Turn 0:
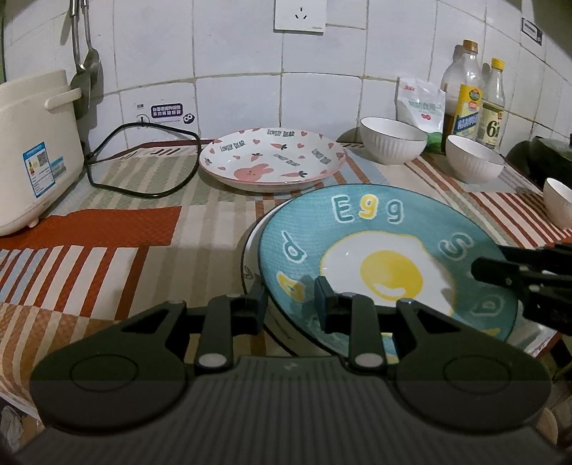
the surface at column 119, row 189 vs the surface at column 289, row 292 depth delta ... 155 mm.
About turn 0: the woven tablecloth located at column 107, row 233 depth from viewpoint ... 253 mm.
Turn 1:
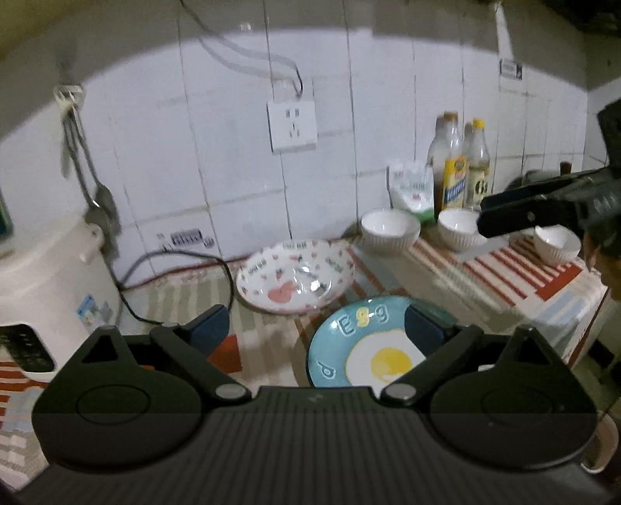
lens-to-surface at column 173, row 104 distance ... 414 mm.
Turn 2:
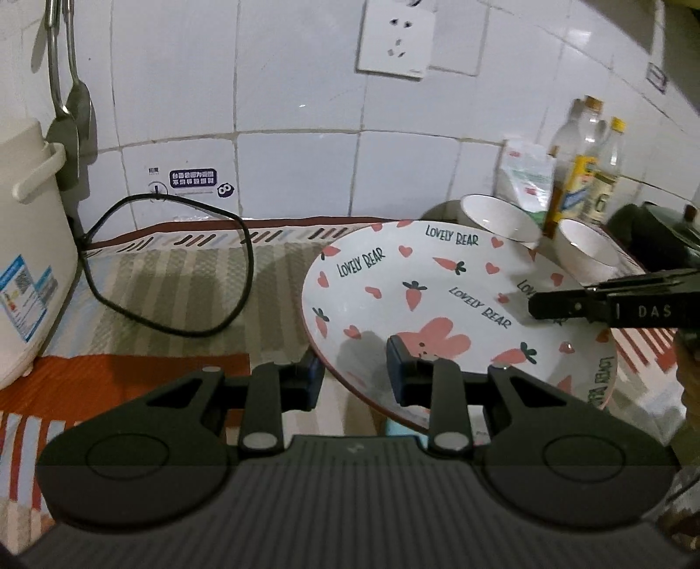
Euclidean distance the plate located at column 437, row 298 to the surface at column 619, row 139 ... 538 mm.
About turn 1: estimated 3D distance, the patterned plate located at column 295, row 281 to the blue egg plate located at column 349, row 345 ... 172 mm.
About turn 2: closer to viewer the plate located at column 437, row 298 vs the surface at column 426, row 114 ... The plate located at column 437, row 298.
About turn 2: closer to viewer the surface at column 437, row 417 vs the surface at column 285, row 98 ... The surface at column 437, row 417.
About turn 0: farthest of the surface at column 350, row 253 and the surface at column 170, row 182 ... The surface at column 170, row 182.
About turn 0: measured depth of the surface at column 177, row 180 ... 347 mm.
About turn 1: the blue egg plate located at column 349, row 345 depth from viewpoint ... 352 mm.
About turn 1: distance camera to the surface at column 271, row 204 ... 555 mm.
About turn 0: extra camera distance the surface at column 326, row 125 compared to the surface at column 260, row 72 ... 74 mm.
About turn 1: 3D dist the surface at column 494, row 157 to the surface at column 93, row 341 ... 881 mm.
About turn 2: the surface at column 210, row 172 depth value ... 360 mm.
